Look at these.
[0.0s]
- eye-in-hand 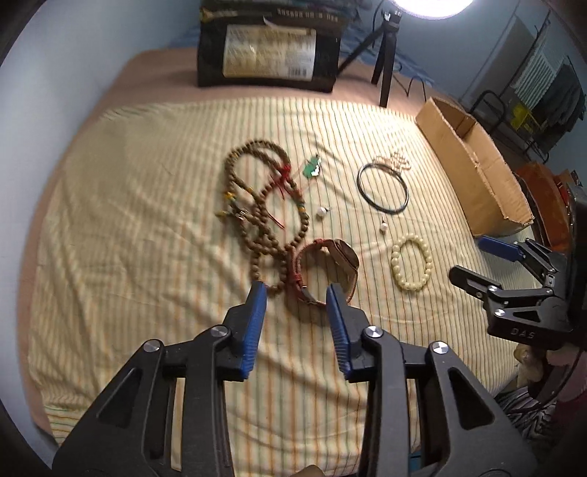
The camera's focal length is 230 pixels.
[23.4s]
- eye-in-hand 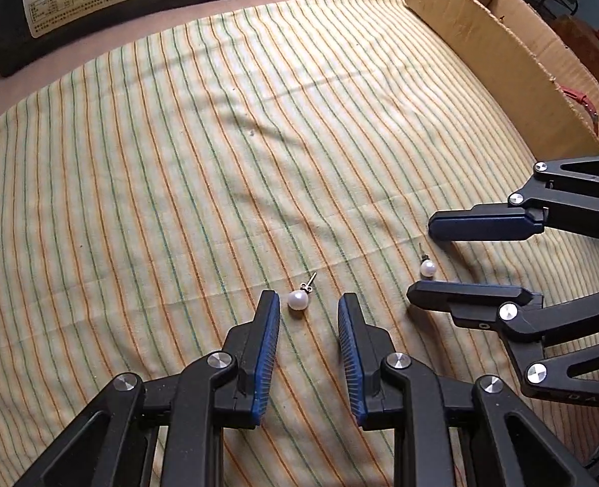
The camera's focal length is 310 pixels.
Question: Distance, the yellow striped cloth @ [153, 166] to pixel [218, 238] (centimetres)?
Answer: 5.1

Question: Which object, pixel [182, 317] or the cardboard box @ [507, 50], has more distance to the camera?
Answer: cardboard box @ [507, 50]

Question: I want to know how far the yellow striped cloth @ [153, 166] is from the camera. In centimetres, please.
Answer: 14.0

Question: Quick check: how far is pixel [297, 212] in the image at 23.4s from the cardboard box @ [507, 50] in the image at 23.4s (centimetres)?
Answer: 21.1

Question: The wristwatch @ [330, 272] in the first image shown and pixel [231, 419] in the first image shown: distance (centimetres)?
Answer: 15.4

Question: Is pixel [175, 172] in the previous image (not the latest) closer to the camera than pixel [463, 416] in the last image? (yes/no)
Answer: no

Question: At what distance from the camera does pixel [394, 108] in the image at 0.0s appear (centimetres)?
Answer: 37.0

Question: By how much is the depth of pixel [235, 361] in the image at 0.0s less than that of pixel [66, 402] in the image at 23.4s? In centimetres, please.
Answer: 3.2

